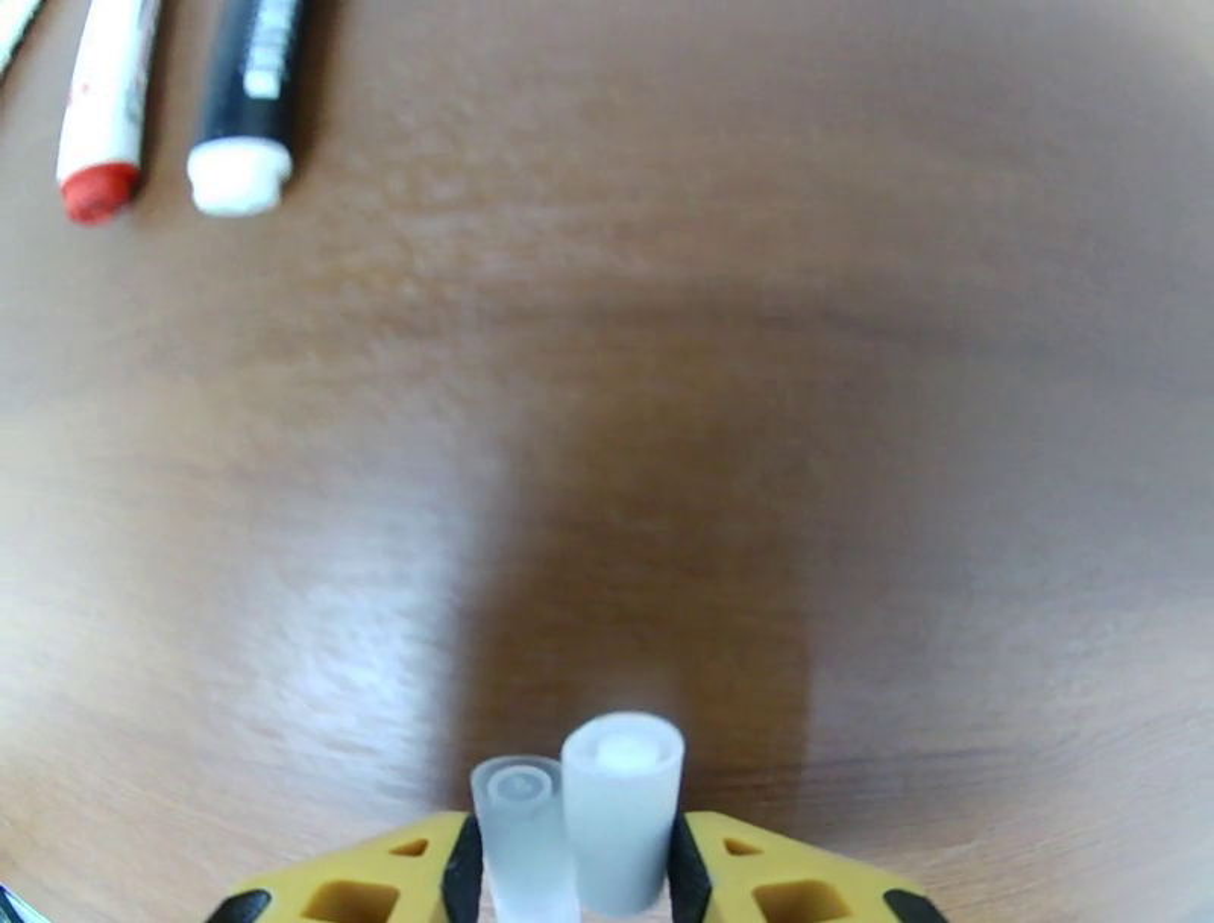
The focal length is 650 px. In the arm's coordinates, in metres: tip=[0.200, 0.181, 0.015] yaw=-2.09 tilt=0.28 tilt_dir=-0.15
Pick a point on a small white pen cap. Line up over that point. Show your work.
Small white pen cap: at (621, 761)
Spot straight below the gripper: (605, 828)
Error right in the image ~ 0.003 m
Error up in the image ~ 0.017 m
Image right, in the arm's axes = (cos(yaw), sin(yaw)) = (cos(-2.09), sin(-2.09)) = (-0.496, -0.868)
Image up, in the arm's axes = (-sin(yaw), cos(yaw)) = (0.868, -0.496)
Move = error right * image right + error up * image up = 0.003 * (-0.496, -0.868) + 0.017 * (0.868, -0.496) = (0.013, -0.011) m
Target = tip + move = (0.200, 0.181) + (0.013, -0.011) = (0.213, 0.170) m
Distance to move = sqrt(0.013**2 + (-0.011)**2) = 0.017 m
Lined up before moving (within 0.02 m)? 0.017 < 0.02, so yes
